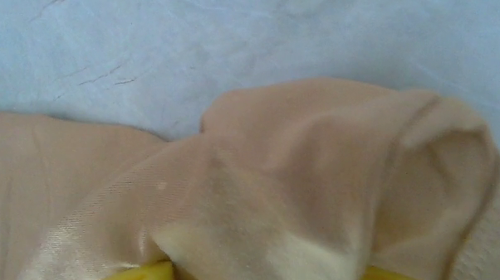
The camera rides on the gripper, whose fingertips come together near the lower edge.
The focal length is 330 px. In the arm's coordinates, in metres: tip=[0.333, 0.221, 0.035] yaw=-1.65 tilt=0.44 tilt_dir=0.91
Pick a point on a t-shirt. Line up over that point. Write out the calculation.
T-shirt: at (318, 162)
Going straight down, the gripper lands at: (253, 277)
Offset right in the image ~ 0.016 m
Offset up in the image ~ 0.034 m
Image right, in the arm's axes = (cos(yaw), sin(yaw)) = (cos(-1.65), sin(-1.65)) = (-0.079, -0.997)
Image up, in the arm's axes = (-sin(yaw), cos(yaw)) = (0.997, -0.079)
Move = offset right * image right + offset up * image up = 0.016 * (-0.079, -0.997) + 0.034 * (0.997, -0.079) = (0.033, -0.019) m
Goal = tip + move = (0.333, 0.221) + (0.033, -0.019) = (0.366, 0.202) m
Length of the move = sqrt(0.033**2 + (-0.019)**2) = 0.038 m
Already lined up (within 0.02 m)? 0.038 >= 0.02, so no
